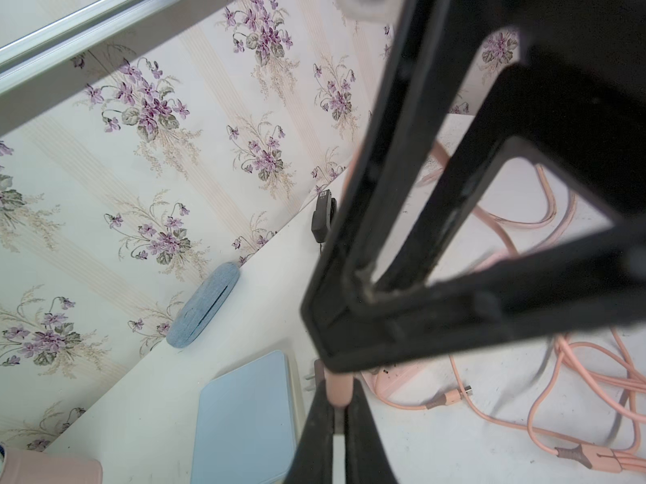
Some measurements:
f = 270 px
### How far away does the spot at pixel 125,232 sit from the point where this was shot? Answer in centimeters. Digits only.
46.6

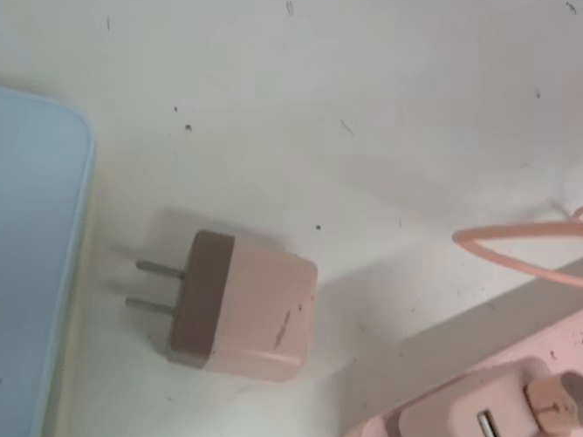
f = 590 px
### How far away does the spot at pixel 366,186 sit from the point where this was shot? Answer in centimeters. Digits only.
26.3

